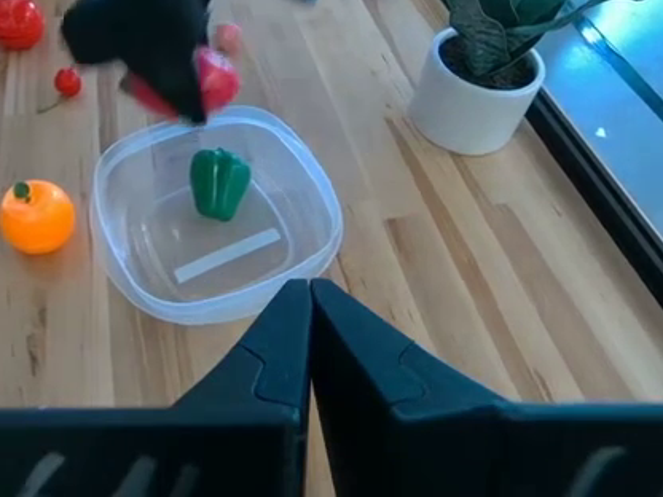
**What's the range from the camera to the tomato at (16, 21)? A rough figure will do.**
511 mm

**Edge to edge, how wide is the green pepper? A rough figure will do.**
45 mm

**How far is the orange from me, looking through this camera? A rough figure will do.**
372 mm

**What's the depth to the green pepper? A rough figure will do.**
398 mm

